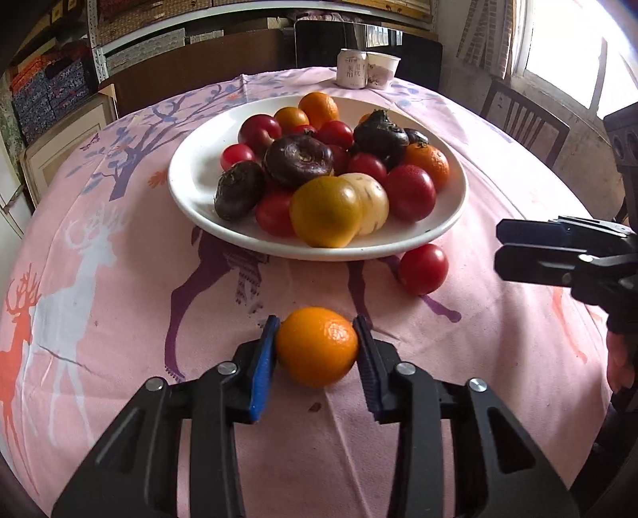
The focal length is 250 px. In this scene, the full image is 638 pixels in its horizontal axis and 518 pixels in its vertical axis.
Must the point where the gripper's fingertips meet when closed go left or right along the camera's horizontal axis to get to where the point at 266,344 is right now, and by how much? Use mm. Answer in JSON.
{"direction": "left", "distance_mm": 20}

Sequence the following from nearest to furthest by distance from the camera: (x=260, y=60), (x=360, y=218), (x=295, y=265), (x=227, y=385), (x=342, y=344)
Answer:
(x=227, y=385), (x=342, y=344), (x=360, y=218), (x=295, y=265), (x=260, y=60)

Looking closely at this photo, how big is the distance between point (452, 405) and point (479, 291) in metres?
0.11

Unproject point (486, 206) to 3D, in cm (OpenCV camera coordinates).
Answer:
(17.2, -5.6, 19.8)

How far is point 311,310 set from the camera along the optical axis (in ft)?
0.35

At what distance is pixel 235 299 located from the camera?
138 mm

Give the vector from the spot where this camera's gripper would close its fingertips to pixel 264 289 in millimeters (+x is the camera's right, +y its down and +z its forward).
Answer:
(-30, -19, 11)

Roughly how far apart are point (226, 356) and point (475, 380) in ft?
0.38

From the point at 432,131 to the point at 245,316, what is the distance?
355mm

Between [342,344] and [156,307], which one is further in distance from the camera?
[156,307]

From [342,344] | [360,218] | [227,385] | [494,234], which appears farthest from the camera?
[494,234]

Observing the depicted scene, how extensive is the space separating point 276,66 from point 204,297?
120.8cm

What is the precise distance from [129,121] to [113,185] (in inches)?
11.80

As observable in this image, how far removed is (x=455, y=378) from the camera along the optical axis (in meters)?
0.11

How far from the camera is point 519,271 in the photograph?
8.7cm

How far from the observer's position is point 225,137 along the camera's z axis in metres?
0.22

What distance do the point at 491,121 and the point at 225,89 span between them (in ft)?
3.02

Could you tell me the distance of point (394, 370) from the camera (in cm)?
7.6

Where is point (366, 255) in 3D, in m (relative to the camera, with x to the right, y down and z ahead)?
(0.025, -0.004, 0.117)

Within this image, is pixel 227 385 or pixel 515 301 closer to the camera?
pixel 227 385

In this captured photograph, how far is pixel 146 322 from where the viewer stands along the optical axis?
12.4 centimetres

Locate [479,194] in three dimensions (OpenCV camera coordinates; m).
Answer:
(0.172, -0.072, 0.209)

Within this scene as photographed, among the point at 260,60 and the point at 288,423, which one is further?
the point at 260,60

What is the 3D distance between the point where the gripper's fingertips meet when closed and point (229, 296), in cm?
5.4

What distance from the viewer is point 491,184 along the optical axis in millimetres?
221

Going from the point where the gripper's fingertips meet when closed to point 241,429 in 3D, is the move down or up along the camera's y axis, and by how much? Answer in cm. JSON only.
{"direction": "down", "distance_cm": 4.7}

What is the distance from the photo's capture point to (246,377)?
0.08 meters
